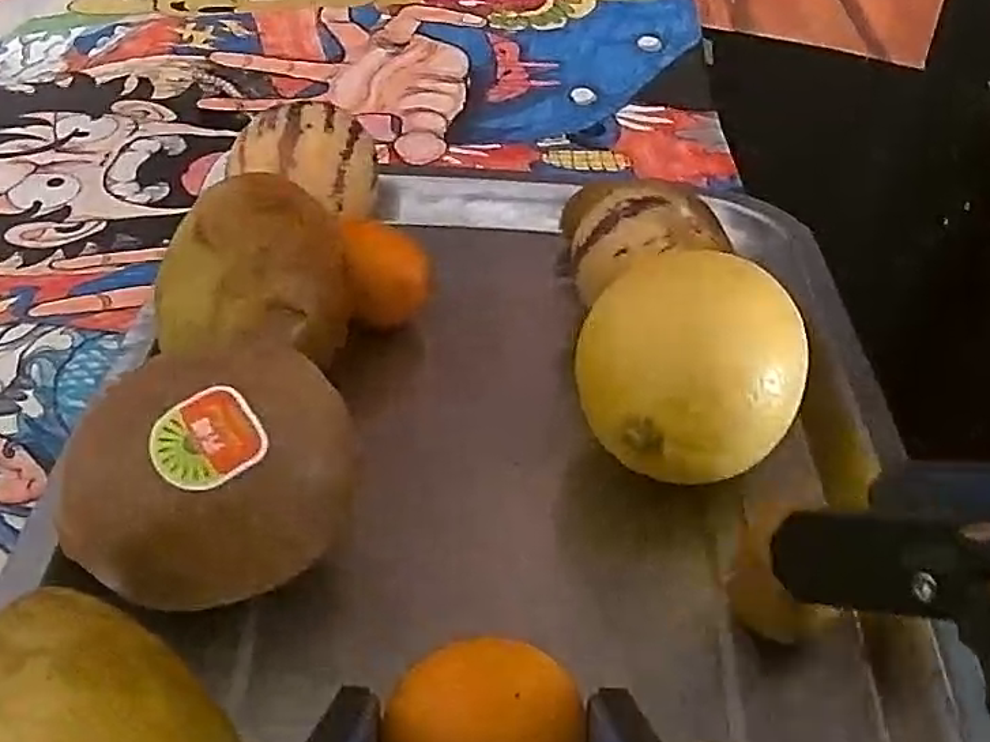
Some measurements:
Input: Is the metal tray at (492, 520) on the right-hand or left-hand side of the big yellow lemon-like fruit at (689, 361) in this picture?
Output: Left.
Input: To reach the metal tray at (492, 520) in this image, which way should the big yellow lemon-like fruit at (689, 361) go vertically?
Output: Down.
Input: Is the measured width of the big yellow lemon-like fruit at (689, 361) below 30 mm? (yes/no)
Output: No.
